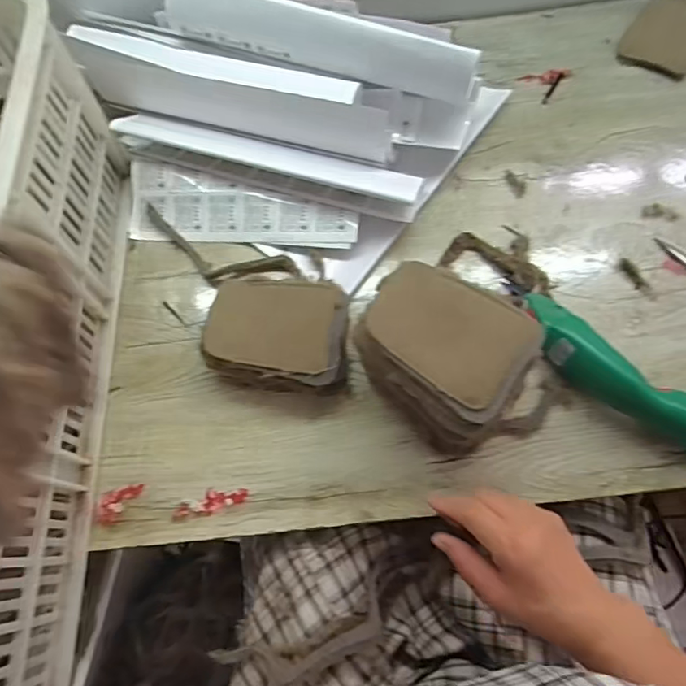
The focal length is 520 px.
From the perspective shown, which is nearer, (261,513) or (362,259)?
(261,513)

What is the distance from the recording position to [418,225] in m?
0.570

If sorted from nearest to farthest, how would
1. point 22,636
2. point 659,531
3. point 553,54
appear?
point 22,636, point 553,54, point 659,531

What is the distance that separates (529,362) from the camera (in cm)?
40.3

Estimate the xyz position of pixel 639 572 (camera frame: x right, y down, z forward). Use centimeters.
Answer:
(27.6, 21.4, 48.3)

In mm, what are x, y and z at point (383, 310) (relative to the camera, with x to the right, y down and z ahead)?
(32, -25, 412)

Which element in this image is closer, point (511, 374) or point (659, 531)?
point (511, 374)

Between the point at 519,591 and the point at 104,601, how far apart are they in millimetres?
685

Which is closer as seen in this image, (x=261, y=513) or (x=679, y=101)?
(x=261, y=513)

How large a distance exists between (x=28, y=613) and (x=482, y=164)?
600mm

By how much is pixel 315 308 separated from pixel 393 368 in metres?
0.111

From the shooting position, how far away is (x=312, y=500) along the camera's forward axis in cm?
46.6

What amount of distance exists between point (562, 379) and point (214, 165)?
441 millimetres

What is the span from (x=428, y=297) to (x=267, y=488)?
0.739 ft

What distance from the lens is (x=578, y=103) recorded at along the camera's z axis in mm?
629

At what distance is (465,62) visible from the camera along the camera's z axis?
50.8cm

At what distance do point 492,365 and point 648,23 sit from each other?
1.840 ft

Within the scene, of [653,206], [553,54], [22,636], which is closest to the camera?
[22,636]

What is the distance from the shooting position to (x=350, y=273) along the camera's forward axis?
0.542m

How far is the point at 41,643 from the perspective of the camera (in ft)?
1.391

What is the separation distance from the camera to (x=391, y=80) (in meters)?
0.554

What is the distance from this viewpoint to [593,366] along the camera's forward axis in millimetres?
463

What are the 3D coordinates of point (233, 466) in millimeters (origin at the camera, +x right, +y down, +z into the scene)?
(-101, 114, 485)
